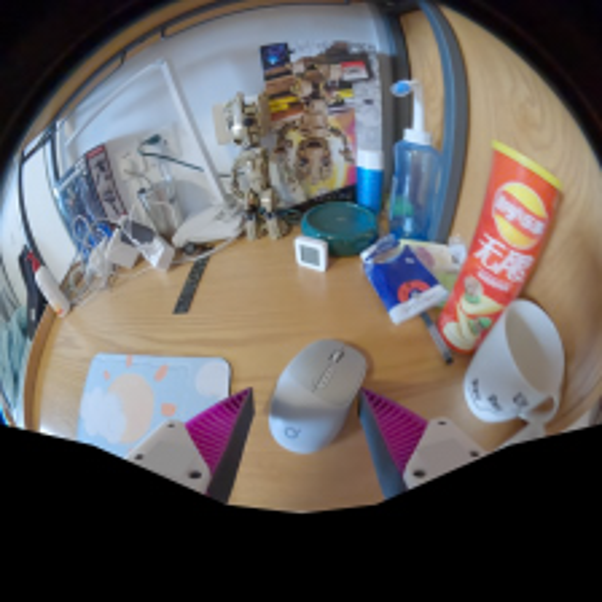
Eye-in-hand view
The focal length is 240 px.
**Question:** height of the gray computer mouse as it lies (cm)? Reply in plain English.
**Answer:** As it sits, the gray computer mouse is 4.6 cm tall.

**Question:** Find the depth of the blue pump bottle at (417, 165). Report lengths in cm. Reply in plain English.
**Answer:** The blue pump bottle at (417, 165) appears at a camera distance of 24.7 cm.

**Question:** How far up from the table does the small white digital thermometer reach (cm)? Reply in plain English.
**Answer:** The small white digital thermometer rises 4.3 cm from the table.

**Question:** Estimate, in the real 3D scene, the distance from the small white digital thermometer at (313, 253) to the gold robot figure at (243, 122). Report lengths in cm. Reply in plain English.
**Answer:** The Euclidean distance from the small white digital thermometer at (313, 253) to the gold robot figure at (243, 122) measures 22.5 cm.

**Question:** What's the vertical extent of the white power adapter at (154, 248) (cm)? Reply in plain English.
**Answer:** As it sits, the white power adapter at (154, 248) is 9.7 cm tall.

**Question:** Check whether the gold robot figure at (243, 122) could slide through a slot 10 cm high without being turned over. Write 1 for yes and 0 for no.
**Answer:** 0

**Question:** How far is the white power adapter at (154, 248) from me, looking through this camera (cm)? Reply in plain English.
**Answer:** The distance from the camera to the white power adapter at (154, 248) is 34.4 cm.

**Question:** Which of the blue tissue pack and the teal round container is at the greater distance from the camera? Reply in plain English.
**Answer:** Between the blue tissue pack and the teal round container, the object deeper in the scene is the teal round container.

